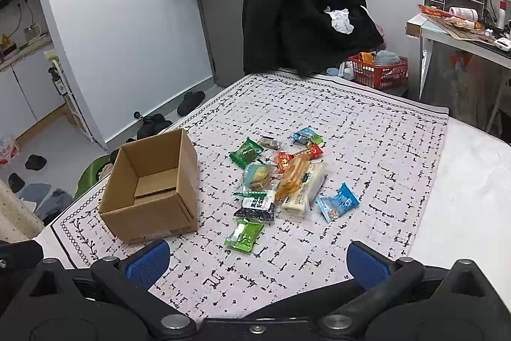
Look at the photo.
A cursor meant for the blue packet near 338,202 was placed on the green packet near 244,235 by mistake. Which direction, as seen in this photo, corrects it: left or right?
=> Right.
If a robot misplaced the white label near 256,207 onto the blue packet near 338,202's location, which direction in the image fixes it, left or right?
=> Left.
